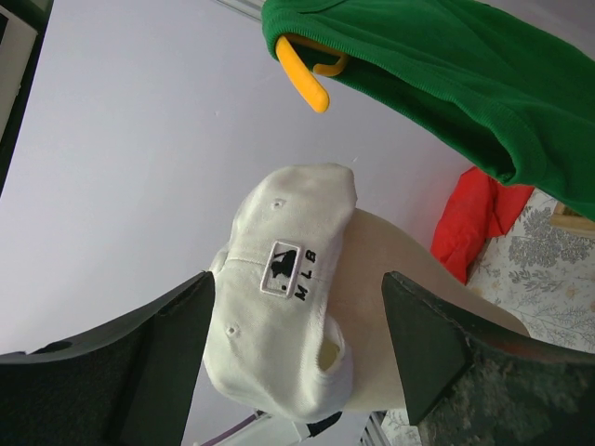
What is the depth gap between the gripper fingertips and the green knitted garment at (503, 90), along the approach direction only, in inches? approximately 6 in
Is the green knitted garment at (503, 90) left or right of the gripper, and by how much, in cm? right by 14 cm
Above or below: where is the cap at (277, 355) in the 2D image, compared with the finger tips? below
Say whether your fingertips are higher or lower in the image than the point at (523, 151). lower
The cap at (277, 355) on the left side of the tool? yes
